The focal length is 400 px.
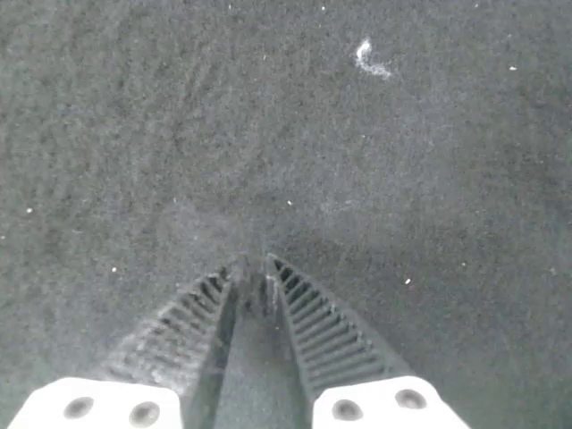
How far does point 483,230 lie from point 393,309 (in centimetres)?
4.0

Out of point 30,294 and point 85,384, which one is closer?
point 85,384

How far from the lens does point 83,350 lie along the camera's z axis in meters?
0.134

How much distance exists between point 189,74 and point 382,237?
0.086 m

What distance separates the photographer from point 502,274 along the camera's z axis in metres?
0.135

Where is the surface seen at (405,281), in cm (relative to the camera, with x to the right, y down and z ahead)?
(4.1, 2.4, 13.5)

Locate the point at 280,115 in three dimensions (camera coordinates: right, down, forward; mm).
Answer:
(0, -32, 139)

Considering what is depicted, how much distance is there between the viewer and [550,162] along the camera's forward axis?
5.40 inches

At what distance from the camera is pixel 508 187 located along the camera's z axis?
0.449 feet

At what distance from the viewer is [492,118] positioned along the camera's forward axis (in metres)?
0.139

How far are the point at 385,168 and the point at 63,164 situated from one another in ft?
0.360

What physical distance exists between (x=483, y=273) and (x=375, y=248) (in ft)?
0.120

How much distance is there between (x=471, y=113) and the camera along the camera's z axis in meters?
0.139

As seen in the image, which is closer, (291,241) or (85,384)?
(85,384)

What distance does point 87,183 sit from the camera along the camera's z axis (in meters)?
0.139

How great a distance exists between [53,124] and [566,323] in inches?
7.28

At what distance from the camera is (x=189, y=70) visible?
141 millimetres

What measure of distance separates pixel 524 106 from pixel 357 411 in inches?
4.68

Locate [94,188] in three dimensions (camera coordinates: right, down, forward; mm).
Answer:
(-64, -7, 138)

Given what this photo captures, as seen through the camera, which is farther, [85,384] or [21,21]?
[21,21]

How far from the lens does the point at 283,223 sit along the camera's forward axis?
137mm
